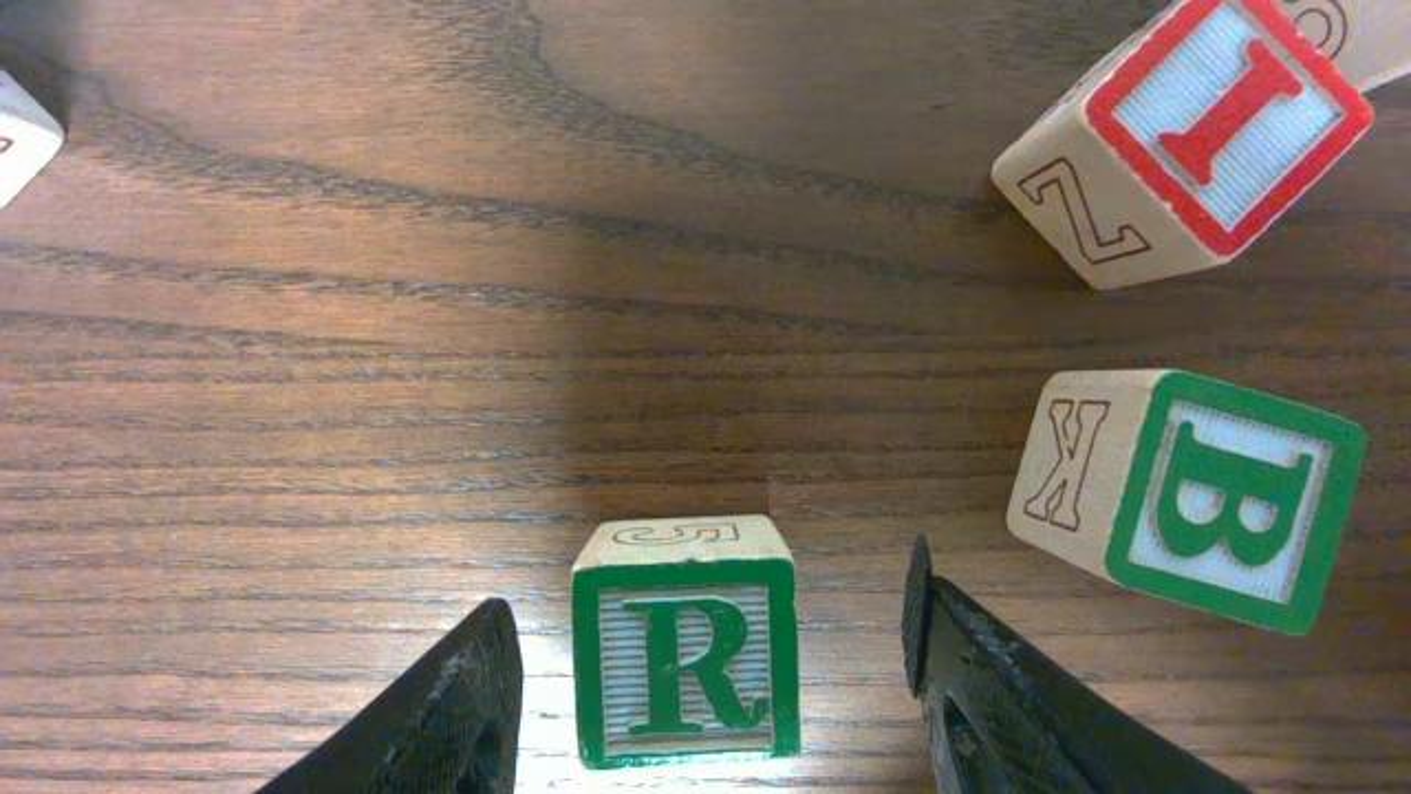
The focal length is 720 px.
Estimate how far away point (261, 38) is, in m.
0.12
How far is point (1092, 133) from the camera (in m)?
0.10
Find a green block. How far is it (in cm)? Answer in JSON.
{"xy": [684, 581], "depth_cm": 9.5}
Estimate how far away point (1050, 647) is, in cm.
12.7
